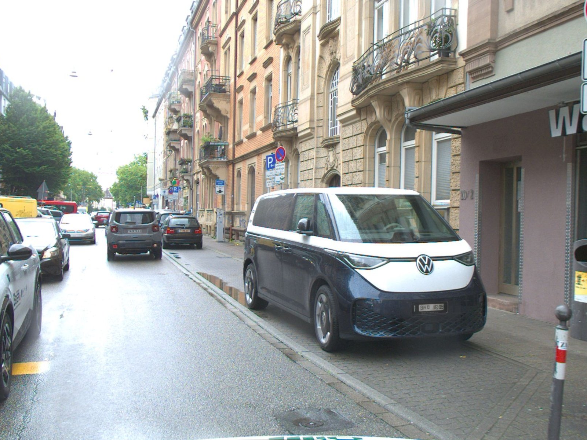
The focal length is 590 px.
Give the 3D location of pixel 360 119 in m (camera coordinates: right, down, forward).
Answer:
(1.74, -2.51, 15.53)

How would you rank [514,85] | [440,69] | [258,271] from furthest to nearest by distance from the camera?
[440,69]
[258,271]
[514,85]

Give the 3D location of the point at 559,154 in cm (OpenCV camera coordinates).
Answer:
(377, -88, 846)

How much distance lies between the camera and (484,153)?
10.2 metres

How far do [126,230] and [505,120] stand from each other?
42.4 ft

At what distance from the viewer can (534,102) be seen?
842 cm

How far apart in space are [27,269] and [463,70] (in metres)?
8.26

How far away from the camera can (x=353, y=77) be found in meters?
14.9

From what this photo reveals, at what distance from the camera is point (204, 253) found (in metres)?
23.0

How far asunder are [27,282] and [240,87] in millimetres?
24266

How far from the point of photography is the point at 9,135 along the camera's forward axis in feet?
203

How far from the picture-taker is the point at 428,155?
41.3ft

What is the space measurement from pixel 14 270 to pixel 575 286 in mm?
7042

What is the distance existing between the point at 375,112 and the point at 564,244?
709cm

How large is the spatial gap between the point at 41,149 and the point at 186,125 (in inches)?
803

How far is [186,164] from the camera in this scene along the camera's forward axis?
50425mm

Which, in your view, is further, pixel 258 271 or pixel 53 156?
pixel 53 156

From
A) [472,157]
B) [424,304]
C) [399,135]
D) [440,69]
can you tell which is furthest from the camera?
[399,135]

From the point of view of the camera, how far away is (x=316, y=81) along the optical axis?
19.0 metres

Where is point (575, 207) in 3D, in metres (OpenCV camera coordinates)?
(3.87, -0.16, 8.19)

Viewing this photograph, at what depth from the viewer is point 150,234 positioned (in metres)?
19.2

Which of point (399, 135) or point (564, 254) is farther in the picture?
point (399, 135)

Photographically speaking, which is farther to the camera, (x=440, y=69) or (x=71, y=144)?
(x=71, y=144)
